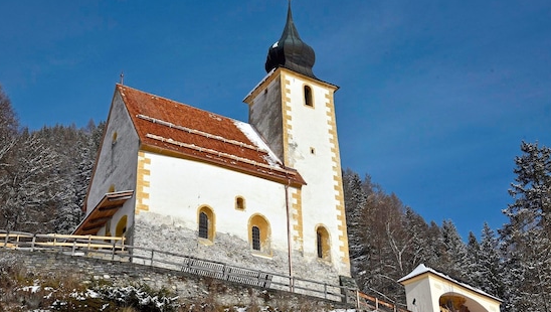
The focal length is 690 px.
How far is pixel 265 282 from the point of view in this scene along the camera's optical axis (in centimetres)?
2340

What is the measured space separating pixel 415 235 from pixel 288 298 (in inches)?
1077

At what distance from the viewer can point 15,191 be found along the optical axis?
118 feet

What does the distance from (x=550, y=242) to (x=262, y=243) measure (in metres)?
14.6

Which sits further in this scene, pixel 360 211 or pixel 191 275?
pixel 360 211

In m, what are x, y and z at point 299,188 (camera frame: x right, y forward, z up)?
(0.97, 28.42, -1.34)

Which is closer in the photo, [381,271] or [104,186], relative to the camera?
[104,186]

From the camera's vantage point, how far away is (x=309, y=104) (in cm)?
3225

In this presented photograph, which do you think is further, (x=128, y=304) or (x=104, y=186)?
(x=104, y=186)

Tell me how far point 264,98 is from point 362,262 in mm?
16881

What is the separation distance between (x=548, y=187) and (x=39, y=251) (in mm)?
28807

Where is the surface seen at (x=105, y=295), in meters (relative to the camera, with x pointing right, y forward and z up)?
(-4.61, 18.79, -3.77)

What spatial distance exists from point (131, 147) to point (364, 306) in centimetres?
1025

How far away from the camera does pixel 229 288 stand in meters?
21.3

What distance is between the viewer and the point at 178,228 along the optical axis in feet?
79.1

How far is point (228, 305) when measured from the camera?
68.3 feet

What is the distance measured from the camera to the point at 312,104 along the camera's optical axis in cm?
3225

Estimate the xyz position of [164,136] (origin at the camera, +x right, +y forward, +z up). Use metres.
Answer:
(-4.18, 26.12, 0.74)

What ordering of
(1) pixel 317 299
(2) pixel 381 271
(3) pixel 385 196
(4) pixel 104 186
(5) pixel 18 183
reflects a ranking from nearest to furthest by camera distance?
(1) pixel 317 299
(4) pixel 104 186
(5) pixel 18 183
(2) pixel 381 271
(3) pixel 385 196

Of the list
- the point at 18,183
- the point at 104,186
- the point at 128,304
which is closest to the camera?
the point at 128,304

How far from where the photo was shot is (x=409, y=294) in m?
28.2

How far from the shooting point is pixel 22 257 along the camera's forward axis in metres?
18.9

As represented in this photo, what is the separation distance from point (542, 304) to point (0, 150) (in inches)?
1030
